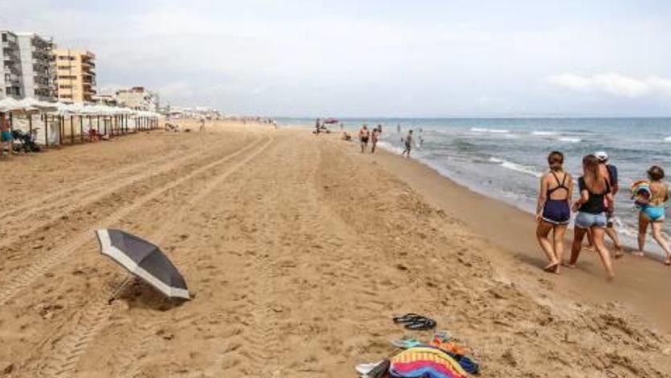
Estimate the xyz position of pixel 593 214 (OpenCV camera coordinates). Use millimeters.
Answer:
(3458, 346, 7368)

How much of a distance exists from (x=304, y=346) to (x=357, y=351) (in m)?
0.46

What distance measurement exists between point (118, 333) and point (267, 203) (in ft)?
22.0

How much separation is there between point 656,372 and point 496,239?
18.0 feet

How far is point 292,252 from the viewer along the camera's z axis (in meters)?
7.64

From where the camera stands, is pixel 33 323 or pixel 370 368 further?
pixel 33 323

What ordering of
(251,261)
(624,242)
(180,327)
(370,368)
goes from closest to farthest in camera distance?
(370,368) → (180,327) → (251,261) → (624,242)

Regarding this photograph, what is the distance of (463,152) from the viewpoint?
36.1 metres

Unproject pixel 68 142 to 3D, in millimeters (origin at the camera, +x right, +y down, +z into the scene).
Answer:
(-14699, -2580, 30571)

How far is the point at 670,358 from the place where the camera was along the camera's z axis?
485 cm

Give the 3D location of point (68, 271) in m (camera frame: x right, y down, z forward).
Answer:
(-3.13, 0.97, 6.52)

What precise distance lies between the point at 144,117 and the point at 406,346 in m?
55.3

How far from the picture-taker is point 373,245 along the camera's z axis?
830cm

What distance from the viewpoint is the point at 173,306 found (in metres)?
5.50

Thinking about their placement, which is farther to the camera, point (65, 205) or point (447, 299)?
point (65, 205)

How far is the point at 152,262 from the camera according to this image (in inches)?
209

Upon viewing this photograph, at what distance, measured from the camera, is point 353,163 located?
22523mm

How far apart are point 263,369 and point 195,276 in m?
2.46

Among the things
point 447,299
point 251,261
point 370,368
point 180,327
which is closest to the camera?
point 370,368

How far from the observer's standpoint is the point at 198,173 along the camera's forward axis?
16511mm

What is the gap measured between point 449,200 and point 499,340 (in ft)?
32.5

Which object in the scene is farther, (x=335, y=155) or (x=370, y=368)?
(x=335, y=155)

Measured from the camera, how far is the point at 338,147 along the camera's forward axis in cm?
3312
